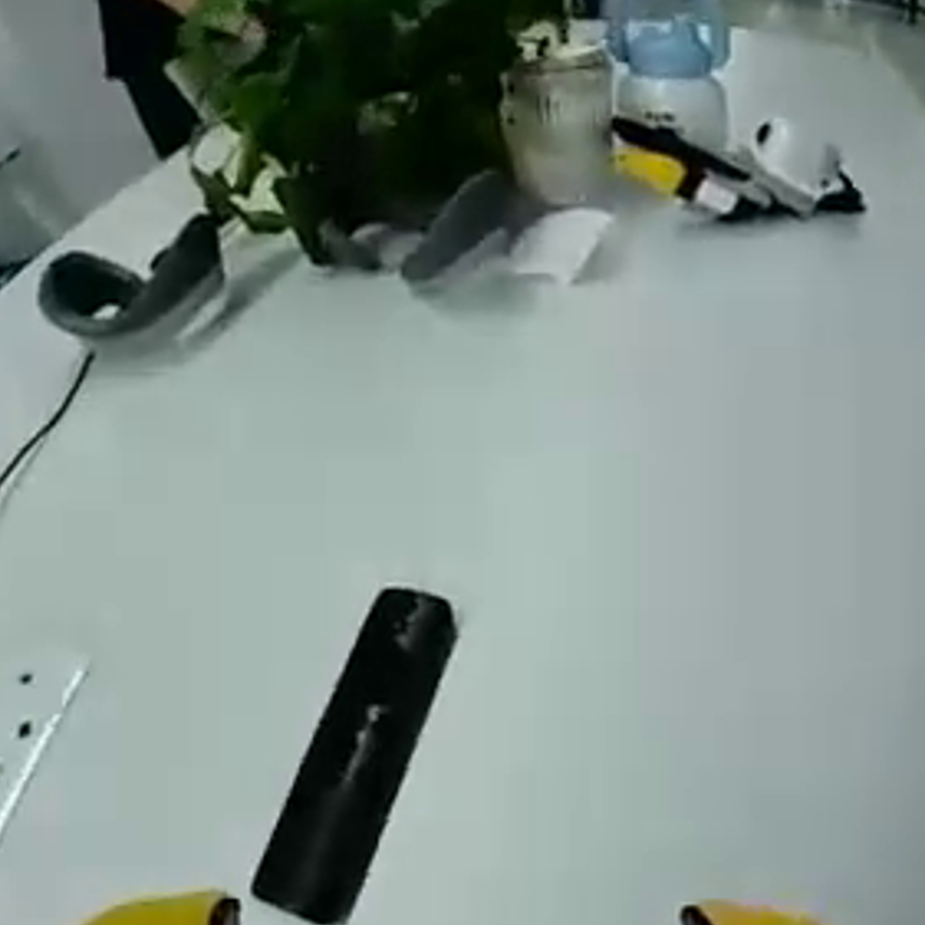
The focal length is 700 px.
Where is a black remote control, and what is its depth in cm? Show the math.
Pixel: (360, 752)
Opposite edges: (313, 735), (405, 772)
Apparent span = √((405 - 313)² + (772 - 735)²) = 99 px
Actual span ≈ 4.1 cm
Depth = focal length · actual span / apparent span = 700 · 4.1 / 99 = 29.0 cm
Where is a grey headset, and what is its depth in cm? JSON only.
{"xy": [130, 291], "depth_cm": 52.2}
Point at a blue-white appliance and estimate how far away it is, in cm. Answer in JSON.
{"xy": [663, 31], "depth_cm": 47.6}
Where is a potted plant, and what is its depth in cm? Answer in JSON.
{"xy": [363, 47], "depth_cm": 40.2}
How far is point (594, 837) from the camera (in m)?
0.247
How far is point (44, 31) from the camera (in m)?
1.354
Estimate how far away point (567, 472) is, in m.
0.358
